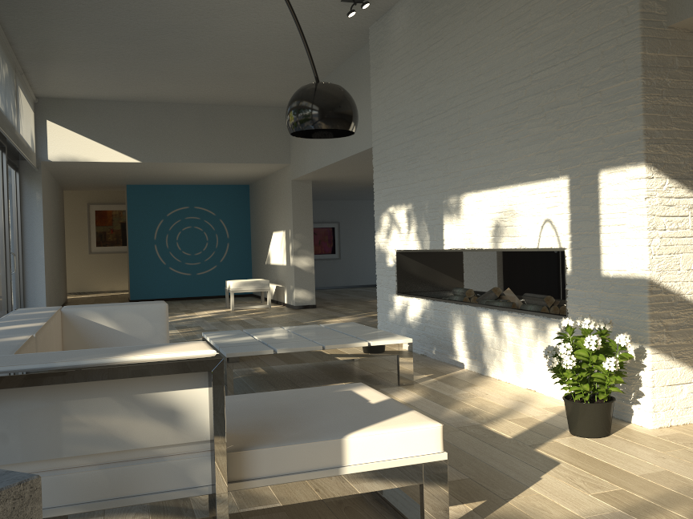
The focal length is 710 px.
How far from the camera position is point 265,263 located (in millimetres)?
12808

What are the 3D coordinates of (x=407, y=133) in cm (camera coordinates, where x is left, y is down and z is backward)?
(-53, -109, -610)

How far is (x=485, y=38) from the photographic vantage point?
4.75 metres

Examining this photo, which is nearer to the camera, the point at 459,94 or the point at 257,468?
the point at 257,468

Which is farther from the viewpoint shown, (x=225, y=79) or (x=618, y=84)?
(x=225, y=79)

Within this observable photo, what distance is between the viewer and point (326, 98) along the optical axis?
263 centimetres

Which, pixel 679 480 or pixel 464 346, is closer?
pixel 679 480

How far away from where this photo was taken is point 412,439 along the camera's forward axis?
2.18 meters

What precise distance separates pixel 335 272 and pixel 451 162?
413 inches

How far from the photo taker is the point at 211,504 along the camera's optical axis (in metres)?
1.98

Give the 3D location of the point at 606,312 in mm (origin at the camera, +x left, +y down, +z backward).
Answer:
(-1358, 278, -3671)

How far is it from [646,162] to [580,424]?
129 centimetres

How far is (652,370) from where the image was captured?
11.2ft

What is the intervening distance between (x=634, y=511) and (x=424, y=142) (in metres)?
3.84

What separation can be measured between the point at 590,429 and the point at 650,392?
1.27 ft

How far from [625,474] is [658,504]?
0.33m

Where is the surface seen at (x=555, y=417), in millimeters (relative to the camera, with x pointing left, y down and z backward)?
(-1092, 828, -3690)

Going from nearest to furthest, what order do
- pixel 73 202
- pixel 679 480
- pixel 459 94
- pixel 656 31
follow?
pixel 679 480
pixel 656 31
pixel 459 94
pixel 73 202

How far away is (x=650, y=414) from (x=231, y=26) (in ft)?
16.9

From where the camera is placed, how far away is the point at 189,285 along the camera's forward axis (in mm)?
13669

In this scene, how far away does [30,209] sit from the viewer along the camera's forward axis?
31.6 ft

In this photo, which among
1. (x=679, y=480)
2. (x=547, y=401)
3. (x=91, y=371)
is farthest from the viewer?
(x=547, y=401)

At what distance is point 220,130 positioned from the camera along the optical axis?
34.2 feet
